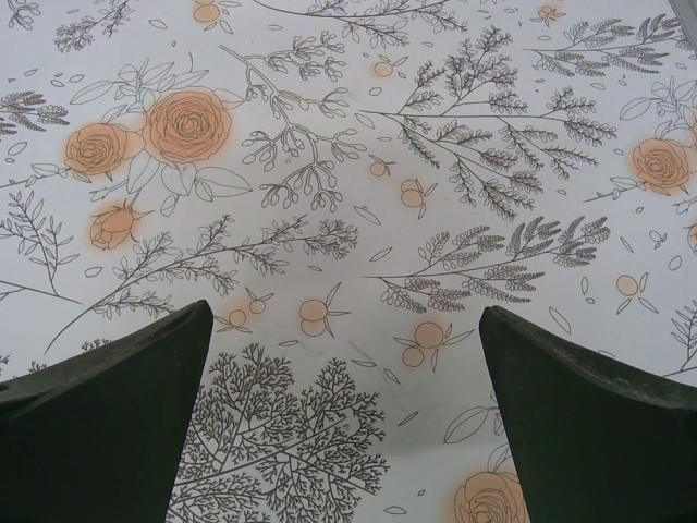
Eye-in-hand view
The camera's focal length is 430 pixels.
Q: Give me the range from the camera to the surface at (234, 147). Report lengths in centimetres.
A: 19.3 centimetres
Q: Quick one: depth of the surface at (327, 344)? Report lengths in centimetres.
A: 17.0 centimetres
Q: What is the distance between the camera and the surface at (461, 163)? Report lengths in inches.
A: 7.7 inches
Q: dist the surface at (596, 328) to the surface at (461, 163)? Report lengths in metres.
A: 0.091 metres
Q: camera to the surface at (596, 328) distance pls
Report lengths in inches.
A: 6.9 inches
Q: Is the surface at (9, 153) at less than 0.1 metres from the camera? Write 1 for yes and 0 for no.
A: 0
